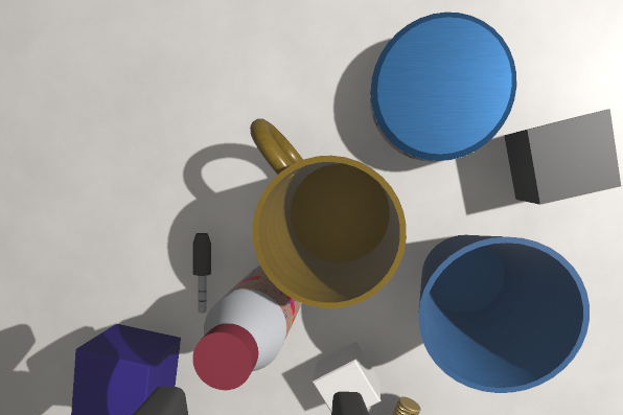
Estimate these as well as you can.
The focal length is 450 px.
Would moving the gripper 10cm in its pointing direction leave it still before the plug?
Yes
How much should the hand move in the plane perpendicular to the gripper's axis to point right at the cube located at (563, 159), in cm? Count right and up as positive.
(+15.6, +0.5)
how far from the block located at (346, 375) are the gripper tips right now
Report lengths in cm.
20.6
Lateral offset direction of the plug relative to the TCP: left or right?
left
In the image from the wrist camera, what shift lines the gripper up on the can, in cm? Positive means right and up.
(+8.9, +3.9)
lateral offset of the bottle from the gripper fingers, in cm? Use signs: + is right.
-2.1
